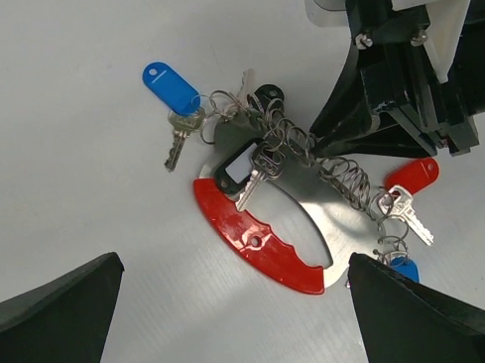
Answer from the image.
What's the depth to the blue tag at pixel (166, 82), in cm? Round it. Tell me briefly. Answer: Close to 28 cm.
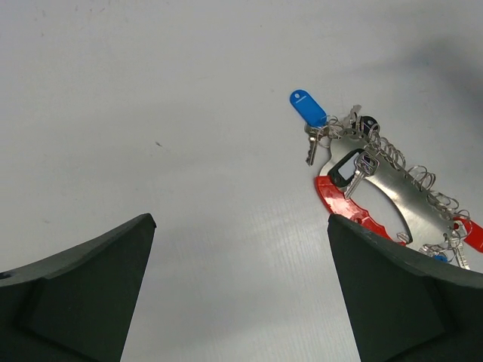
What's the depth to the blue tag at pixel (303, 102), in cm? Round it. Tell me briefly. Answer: Close to 32 cm.
